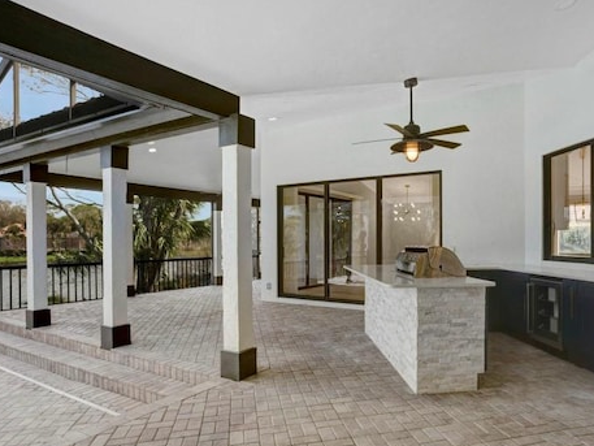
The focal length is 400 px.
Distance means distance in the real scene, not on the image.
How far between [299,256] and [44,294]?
4.15m

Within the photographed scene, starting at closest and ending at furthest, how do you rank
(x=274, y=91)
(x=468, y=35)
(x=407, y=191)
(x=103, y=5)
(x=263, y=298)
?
(x=103, y=5) < (x=468, y=35) < (x=274, y=91) < (x=407, y=191) < (x=263, y=298)

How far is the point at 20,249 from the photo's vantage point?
878 centimetres

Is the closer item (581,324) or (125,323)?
(581,324)

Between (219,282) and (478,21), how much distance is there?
29.7 feet

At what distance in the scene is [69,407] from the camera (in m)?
3.96

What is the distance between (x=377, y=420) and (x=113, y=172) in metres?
4.18

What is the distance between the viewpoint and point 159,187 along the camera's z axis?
9859 mm

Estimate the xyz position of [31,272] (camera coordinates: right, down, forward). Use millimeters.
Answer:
(-3861, 746, 6251)

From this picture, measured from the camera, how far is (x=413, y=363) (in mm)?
3216

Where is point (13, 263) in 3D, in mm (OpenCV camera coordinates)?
(-5709, 849, 8694)

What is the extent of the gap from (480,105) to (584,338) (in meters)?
3.67

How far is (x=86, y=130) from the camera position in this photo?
4891mm

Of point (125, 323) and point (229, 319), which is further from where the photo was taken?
point (125, 323)

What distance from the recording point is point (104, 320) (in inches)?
196

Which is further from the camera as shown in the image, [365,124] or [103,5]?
[365,124]

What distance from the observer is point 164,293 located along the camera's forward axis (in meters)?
9.66

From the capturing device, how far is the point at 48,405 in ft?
13.4

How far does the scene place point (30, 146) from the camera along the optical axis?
226 inches

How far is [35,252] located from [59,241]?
4.59 m

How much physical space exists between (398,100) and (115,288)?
15.5ft

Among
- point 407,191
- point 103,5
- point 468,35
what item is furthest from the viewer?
point 407,191

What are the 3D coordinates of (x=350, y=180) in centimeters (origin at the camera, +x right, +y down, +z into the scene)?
(98, -76, 713)
